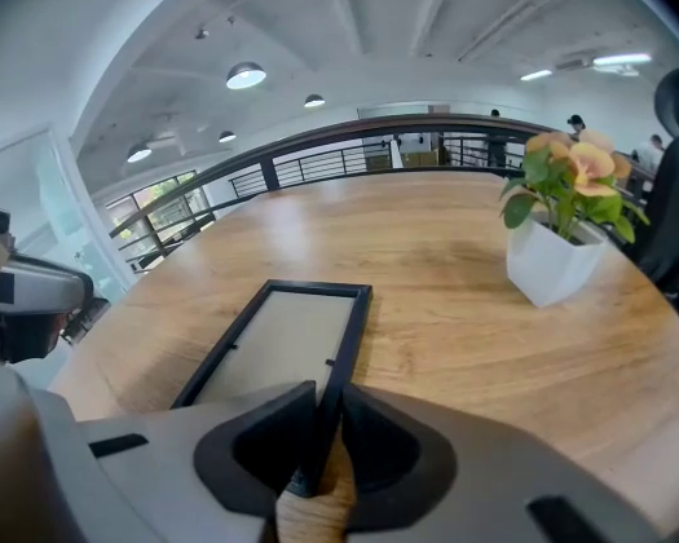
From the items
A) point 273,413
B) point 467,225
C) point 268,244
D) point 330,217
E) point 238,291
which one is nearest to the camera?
point 273,413

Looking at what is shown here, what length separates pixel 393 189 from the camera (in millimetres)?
500

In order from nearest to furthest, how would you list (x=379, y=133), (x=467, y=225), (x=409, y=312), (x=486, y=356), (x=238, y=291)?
(x=486, y=356) → (x=409, y=312) → (x=238, y=291) → (x=467, y=225) → (x=379, y=133)

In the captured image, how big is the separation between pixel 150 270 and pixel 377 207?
0.552m

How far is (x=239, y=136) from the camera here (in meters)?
4.674

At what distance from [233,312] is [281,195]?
1.988 feet

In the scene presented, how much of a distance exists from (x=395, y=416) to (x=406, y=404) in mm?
13

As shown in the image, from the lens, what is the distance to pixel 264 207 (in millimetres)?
583

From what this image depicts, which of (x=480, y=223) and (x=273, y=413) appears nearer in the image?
(x=273, y=413)

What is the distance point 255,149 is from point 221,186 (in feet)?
18.884

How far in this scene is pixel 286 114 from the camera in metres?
4.518

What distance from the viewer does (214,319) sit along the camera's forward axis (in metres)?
0.182

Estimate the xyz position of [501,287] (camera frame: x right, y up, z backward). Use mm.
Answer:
(155, -12, -158)

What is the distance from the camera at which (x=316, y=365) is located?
119mm

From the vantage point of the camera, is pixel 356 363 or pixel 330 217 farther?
pixel 330 217

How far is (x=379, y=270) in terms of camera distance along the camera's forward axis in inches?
8.19

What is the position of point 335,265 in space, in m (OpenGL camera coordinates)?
(-0.005, 0.007, -0.230)

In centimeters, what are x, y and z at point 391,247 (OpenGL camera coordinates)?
(6.6, 3.1, -24.6)

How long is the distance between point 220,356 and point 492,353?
0.203 m

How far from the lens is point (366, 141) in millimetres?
5198

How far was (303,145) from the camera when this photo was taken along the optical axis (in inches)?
31.94

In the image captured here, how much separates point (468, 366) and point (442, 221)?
0.243 m

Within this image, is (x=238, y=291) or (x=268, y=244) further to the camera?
(x=268, y=244)
